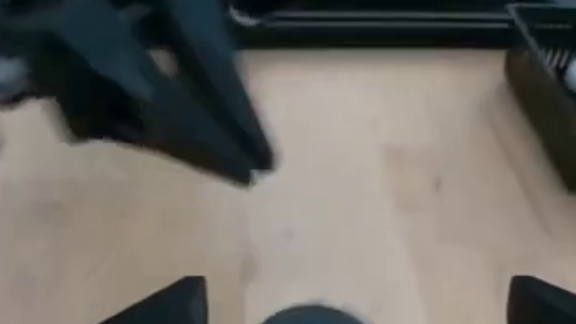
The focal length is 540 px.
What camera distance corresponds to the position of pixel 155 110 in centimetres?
15.9

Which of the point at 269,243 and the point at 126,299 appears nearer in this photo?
the point at 126,299

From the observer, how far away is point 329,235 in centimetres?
29.2

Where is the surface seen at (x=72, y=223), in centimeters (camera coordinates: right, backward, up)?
(-11.5, -28.7, -3.3)

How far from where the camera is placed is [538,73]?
1.170ft

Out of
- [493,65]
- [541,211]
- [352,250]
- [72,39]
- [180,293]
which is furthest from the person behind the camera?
[493,65]

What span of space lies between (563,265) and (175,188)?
0.220 meters

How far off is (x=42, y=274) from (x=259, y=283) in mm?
107

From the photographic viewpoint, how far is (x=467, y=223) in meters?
0.303

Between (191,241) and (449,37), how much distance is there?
0.851 feet

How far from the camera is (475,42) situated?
42.0 cm

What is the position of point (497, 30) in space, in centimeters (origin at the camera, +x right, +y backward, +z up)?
(16.0, -41.5, 10.0)

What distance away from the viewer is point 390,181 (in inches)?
12.66

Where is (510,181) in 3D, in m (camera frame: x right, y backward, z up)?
(0.137, -0.328, -0.013)

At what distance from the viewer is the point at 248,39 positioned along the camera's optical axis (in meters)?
0.401

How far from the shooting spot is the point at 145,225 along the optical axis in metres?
0.289

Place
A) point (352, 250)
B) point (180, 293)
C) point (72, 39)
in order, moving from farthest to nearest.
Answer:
point (352, 250)
point (72, 39)
point (180, 293)

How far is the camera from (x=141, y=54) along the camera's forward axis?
0.531ft

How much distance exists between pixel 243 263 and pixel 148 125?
128 mm

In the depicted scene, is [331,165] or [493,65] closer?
[331,165]

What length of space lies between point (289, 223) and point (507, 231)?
124 mm

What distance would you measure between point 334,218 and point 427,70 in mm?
161

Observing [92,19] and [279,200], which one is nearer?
[92,19]
